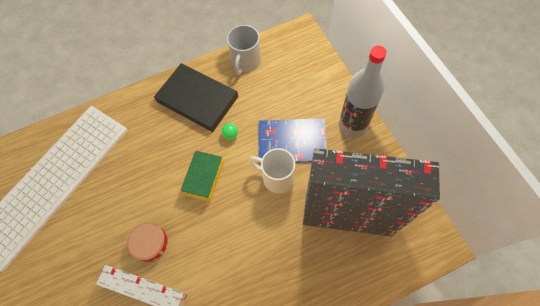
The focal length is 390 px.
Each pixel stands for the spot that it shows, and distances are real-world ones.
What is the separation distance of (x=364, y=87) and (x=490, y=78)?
1.265 m

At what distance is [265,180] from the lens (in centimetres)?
90.7

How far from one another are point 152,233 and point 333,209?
0.419 metres

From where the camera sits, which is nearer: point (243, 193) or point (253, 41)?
point (243, 193)

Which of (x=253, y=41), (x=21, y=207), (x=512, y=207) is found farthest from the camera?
(x=253, y=41)

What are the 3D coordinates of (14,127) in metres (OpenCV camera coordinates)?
(-1.158, -0.117, 1.747)

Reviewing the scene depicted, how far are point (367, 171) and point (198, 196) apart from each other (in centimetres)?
44.6

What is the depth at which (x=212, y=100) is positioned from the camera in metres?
1.020

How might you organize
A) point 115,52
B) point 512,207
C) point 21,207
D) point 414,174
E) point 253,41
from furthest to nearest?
point 115,52 → point 253,41 → point 21,207 → point 512,207 → point 414,174

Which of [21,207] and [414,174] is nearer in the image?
[414,174]

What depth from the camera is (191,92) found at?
1.033 meters

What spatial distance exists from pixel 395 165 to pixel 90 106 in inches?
32.17

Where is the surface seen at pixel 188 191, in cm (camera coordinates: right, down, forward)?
(-19.3, 9.1, 91.1)

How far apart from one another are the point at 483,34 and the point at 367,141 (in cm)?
128.2

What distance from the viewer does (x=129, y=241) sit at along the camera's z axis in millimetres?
875

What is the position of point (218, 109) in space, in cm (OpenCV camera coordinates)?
(-13.4, -11.4, 100.9)

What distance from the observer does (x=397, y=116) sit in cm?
112.5

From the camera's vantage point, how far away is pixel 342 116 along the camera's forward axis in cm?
94.6

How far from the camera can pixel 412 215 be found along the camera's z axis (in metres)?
0.713

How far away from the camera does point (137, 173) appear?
38.49 inches

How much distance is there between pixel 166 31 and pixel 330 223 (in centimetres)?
147.2

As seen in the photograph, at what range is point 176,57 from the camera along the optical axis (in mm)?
1867

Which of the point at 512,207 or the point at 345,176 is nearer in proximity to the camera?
the point at 345,176
